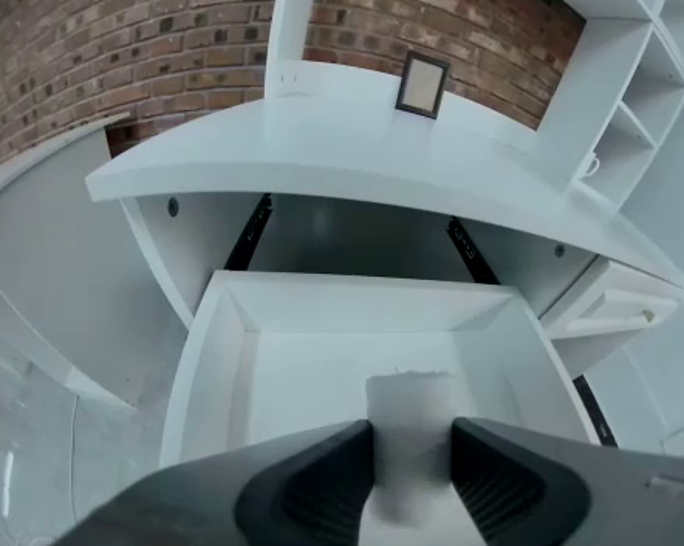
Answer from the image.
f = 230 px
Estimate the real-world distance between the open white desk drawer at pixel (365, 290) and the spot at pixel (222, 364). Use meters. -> 0.139m
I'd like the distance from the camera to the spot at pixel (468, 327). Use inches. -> 9.8in
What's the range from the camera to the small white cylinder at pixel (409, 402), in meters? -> 0.083m
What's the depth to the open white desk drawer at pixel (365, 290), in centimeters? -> 20.5cm
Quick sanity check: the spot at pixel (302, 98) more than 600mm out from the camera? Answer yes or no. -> No
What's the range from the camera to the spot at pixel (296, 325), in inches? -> 9.4in
